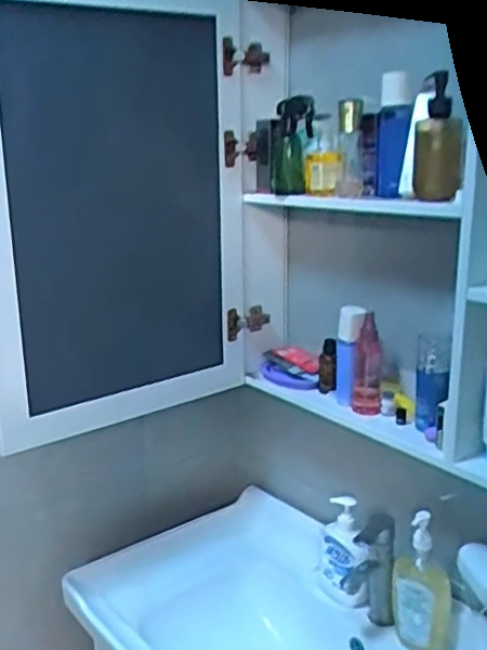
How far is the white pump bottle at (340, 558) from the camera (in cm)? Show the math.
Endpoints: (344, 496), (342, 604)
Actual span ≈ 19.2 cm
Apparent span = √((344 - 342)² + (604 - 496)²) = 108 px
Focal length ≈ 680 px
Distance from the camera = focal length · actual span / apparent span = 680 · 19.2 / 108 = 120.9 cm
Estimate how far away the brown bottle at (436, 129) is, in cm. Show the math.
Endpoints: (442, 70), (436, 202)
Actual span ≈ 17.2 cm
Apparent span = √((442 - 436)² + (202 - 70)²) = 132 px
Distance from the camera = focal length · actual span / apparent span = 680 · 17.2 / 132 = 88.6 cm
